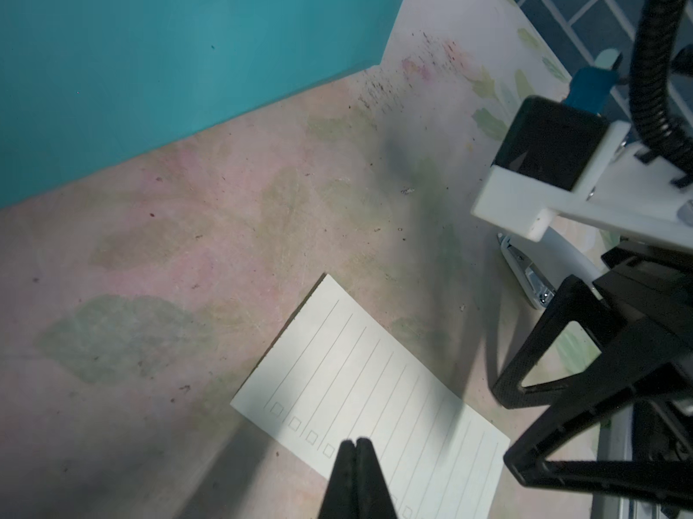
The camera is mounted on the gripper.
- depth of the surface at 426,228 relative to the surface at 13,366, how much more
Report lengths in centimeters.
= 9.0
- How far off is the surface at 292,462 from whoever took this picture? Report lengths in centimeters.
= 11.6
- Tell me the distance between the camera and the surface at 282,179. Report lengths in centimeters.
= 15.0
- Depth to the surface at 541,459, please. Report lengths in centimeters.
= 11.3
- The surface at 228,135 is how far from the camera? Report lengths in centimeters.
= 14.5
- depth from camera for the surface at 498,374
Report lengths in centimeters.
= 17.6
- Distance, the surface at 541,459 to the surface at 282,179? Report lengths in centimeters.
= 16.6
